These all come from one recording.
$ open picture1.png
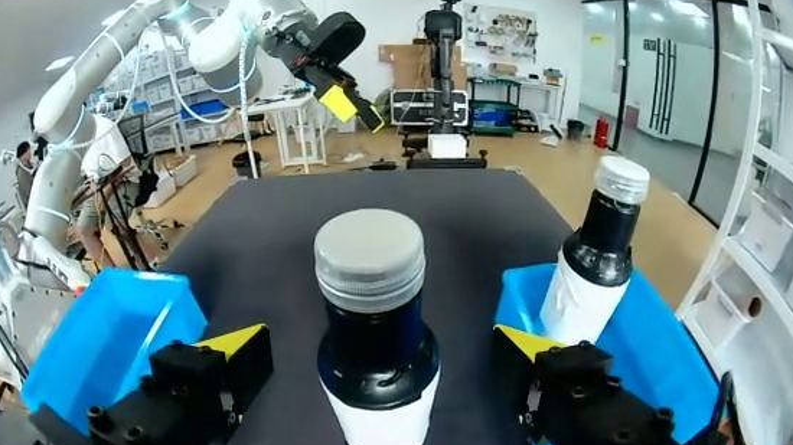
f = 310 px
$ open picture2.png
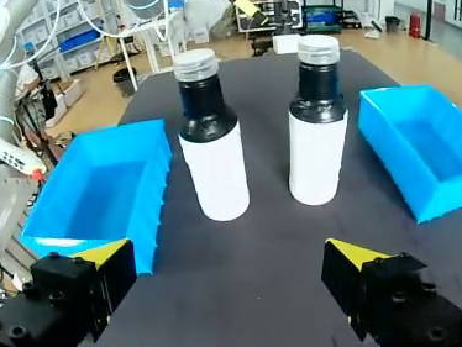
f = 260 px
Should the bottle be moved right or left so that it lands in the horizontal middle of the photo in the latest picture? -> Left.
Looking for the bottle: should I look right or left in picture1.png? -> Right.
